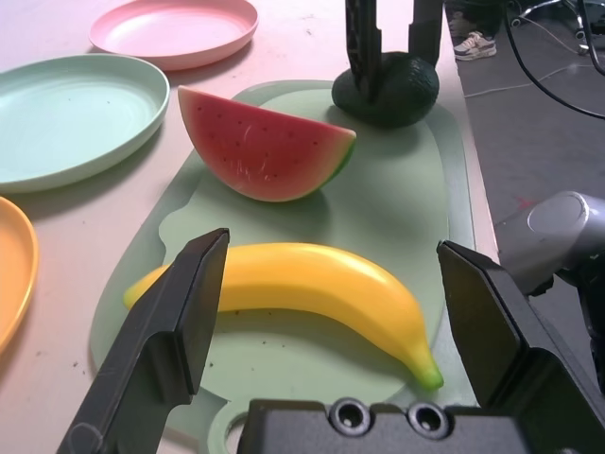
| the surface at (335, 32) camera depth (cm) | 47 |
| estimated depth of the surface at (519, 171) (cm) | 143 |
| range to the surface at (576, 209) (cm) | 41 |
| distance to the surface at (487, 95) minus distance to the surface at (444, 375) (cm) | 161 |
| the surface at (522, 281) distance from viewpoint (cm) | 44 |
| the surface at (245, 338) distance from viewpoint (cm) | 20 |
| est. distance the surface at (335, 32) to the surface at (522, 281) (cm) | 38 |
